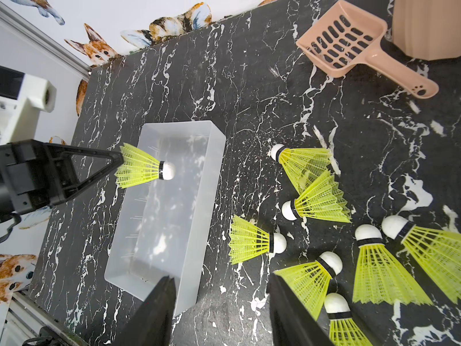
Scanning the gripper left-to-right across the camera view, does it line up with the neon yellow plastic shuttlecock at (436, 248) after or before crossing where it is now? after
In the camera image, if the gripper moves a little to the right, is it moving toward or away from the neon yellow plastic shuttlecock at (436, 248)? toward
